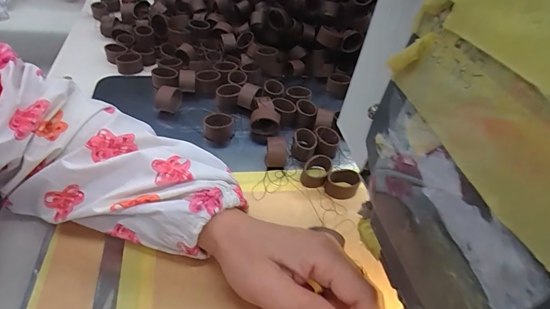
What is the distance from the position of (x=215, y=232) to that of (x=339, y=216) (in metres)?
0.128

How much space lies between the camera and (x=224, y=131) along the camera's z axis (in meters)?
0.361

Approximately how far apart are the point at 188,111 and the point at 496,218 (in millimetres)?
351

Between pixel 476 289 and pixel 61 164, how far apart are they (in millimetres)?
247

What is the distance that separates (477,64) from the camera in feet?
0.315

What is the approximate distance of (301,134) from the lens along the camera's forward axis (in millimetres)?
359

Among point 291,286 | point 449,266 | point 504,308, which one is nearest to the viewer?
point 504,308

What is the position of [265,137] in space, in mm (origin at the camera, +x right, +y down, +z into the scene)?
(-11, -19, 374)

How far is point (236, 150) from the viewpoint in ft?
1.185

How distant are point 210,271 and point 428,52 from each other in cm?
21.1

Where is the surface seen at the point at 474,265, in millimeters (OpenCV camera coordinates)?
(59, 33, 99)

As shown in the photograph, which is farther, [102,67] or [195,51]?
[102,67]

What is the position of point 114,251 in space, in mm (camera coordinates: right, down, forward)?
(-129, 78, 271)

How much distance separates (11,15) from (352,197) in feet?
2.215

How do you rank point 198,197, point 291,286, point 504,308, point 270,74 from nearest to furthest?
point 504,308 → point 291,286 → point 198,197 → point 270,74

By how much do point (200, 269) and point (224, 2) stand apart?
0.397 metres

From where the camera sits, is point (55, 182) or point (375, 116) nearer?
point (375, 116)

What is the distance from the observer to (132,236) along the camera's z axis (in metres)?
0.244

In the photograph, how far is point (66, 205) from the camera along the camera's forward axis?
24.6 cm

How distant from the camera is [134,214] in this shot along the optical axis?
23.2cm

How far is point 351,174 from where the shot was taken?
1.069ft

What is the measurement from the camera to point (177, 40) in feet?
1.515

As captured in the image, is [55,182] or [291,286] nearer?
[291,286]
